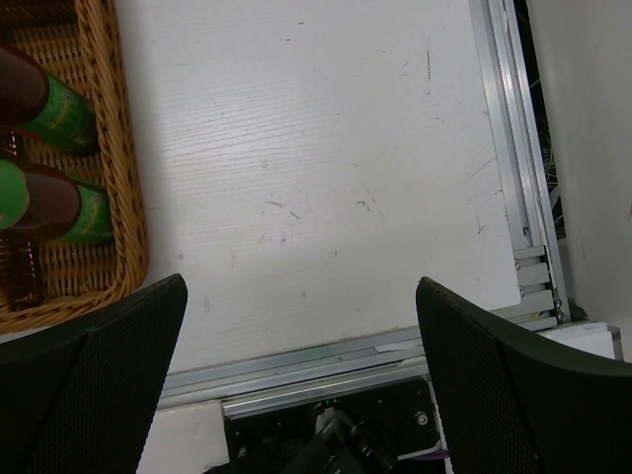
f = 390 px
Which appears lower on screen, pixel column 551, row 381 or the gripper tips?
pixel column 551, row 381

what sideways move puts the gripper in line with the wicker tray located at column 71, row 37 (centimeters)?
left 22.1 cm

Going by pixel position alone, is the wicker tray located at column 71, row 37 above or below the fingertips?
above

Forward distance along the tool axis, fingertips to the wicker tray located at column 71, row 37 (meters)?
0.286 m

